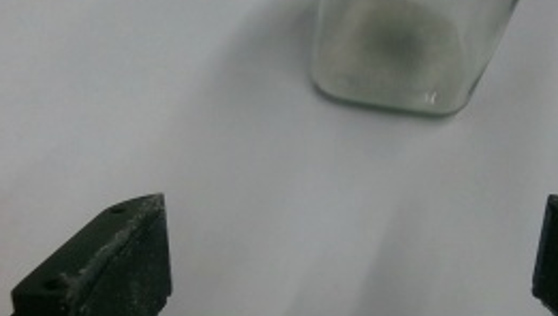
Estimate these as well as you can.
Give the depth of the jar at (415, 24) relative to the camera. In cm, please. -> 17 cm
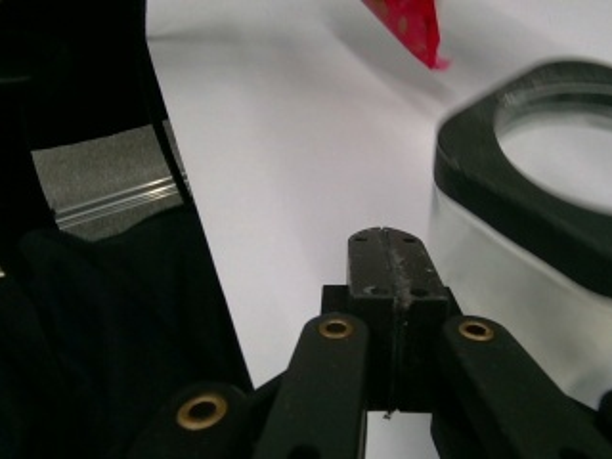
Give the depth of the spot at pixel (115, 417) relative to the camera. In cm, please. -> 25 cm
